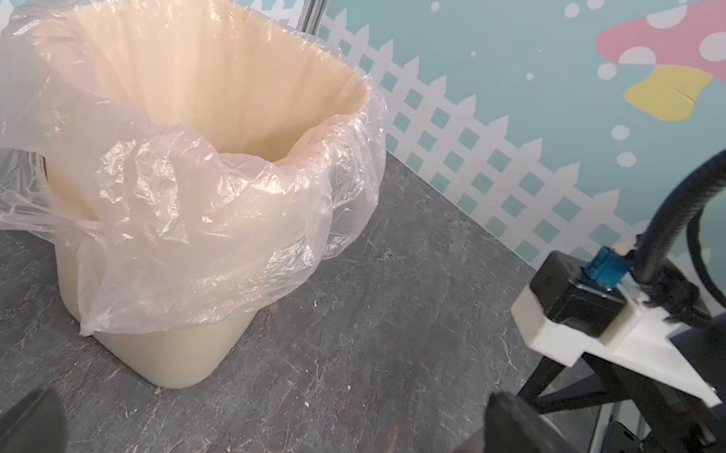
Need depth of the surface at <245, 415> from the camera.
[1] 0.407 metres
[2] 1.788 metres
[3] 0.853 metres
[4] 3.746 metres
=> 1
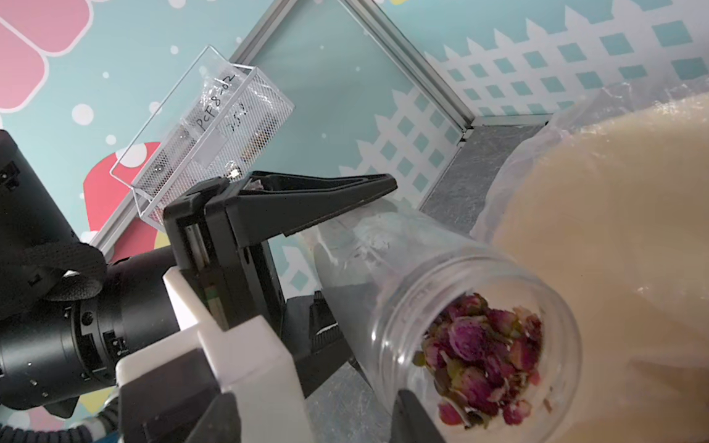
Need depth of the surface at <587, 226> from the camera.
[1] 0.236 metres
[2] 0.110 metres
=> 1
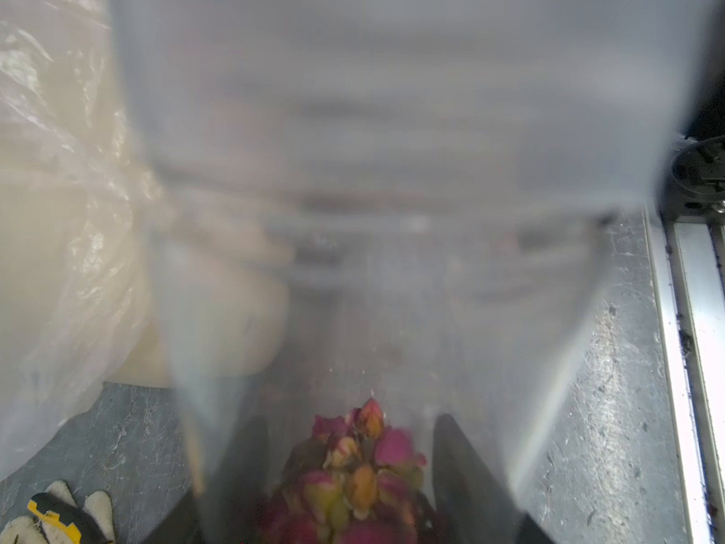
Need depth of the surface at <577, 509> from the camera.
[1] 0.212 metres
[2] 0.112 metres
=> 1
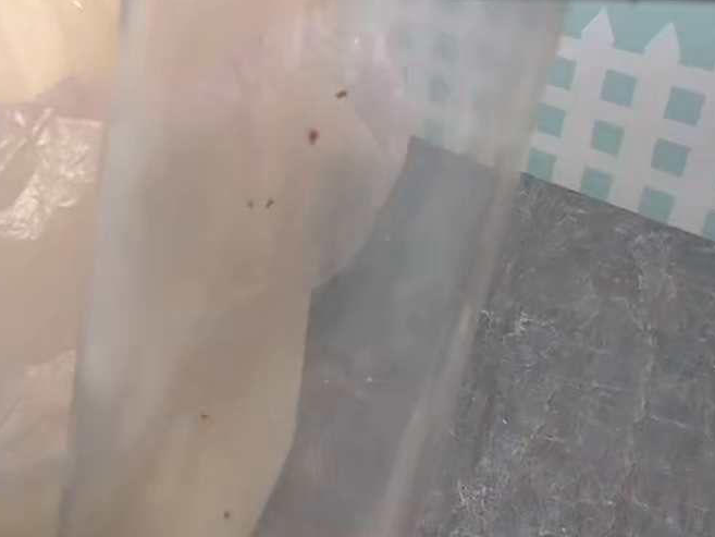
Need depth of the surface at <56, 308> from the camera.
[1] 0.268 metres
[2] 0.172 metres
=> 2
